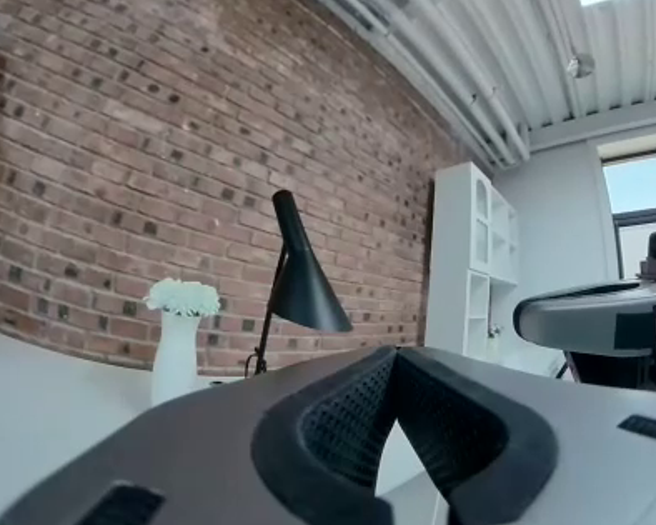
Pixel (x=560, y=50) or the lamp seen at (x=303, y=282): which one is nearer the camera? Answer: lamp seen at (x=303, y=282)
